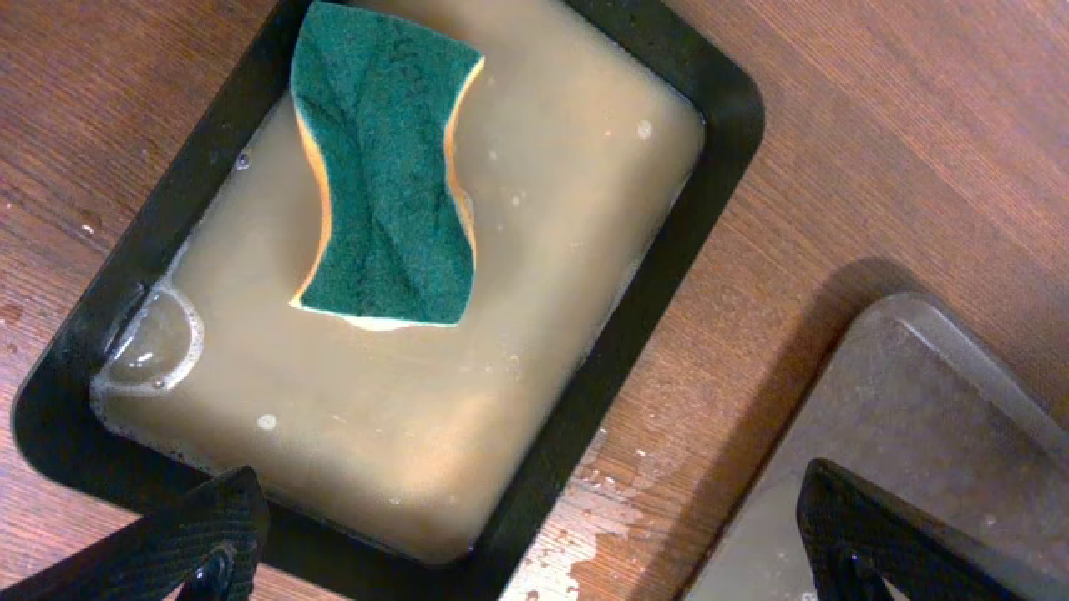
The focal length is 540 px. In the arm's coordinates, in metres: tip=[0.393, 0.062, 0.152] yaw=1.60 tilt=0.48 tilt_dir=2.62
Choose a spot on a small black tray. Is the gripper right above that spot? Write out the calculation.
Small black tray: at (650, 301)
Spot straight below the gripper: (442, 358)
Gap right in the picture ≈ 0.091 m
Gap up in the picture ≈ 0.027 m
Picture right, in the arm's axes = (cos(yaw), sin(yaw)) = (cos(1.60), sin(1.60)) = (-0.029, 1.000)
Picture up, in the arm's axes = (-sin(yaw), cos(yaw)) = (-1.000, -0.029)
Move = gap right * picture right + gap up * picture up = 0.091 * (-0.029, 1.000) + 0.027 * (-1.000, -0.029) = (-0.030, 0.090) m
New position = tip + move = (0.393, 0.062) + (-0.030, 0.090) = (0.363, 0.152) m
Length of the move = sqrt((-0.030)^2 + 0.090^2) = 0.095 m
Lined up (within 0.02 m)? 0.095 >= 0.02, so no
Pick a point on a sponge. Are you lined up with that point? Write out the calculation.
Sponge: at (388, 167)
Spot straight below the gripper: (442, 358)
Gap right in the picture ≈ -0.024 m
Gap up in the picture ≈ 0.079 m
Picture right, in the arm's axes = (cos(yaw), sin(yaw)) = (cos(1.60), sin(1.60)) = (-0.029, 1.000)
Picture up, in the arm's axes = (-sin(yaw), cos(yaw)) = (-1.000, -0.029)
Move = gap right * picture right + gap up * picture up = -0.024 * (-0.029, 1.000) + 0.079 * (-1.000, -0.029) = (-0.078, -0.026) m
New position = tip + move = (0.393, 0.062) + (-0.078, -0.026) = (0.315, 0.036) m
Length of the move = sqrt((-0.078)^2 + (-0.026)^2) = 0.082 m
Lined up (within 0.02 m)? 0.082 >= 0.02, so no
